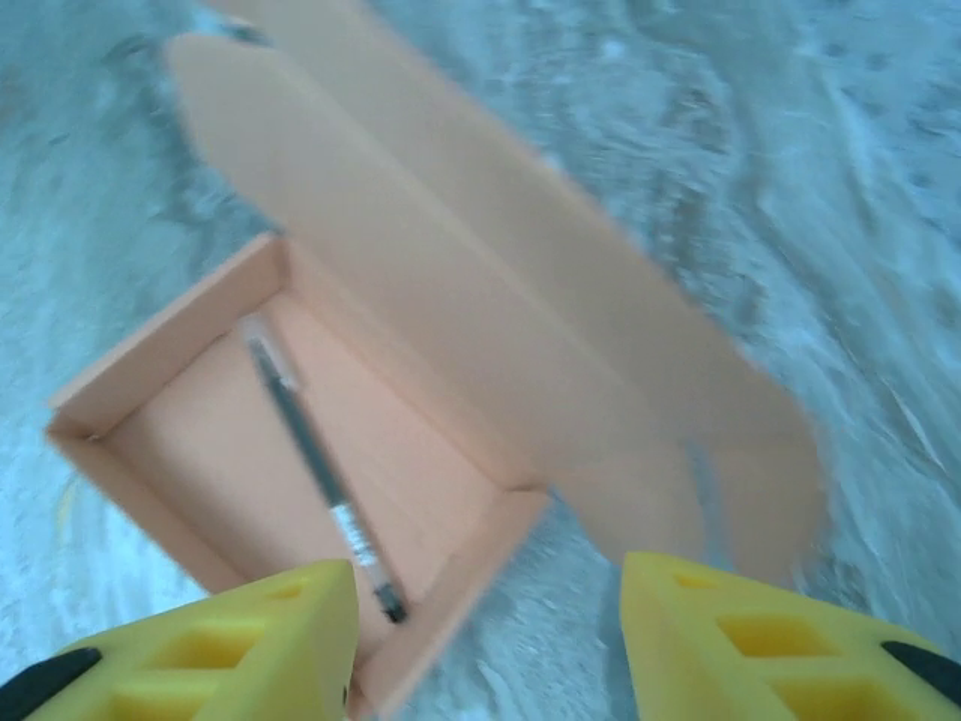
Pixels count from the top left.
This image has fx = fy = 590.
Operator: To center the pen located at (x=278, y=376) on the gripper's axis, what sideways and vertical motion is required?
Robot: Left 3.6 in, then down 1.7 in
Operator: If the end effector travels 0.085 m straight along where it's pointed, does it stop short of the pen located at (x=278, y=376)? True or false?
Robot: True
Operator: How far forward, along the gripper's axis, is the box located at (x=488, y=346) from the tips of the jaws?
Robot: 3.6 in
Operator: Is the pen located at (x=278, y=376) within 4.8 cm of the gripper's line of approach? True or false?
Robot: False
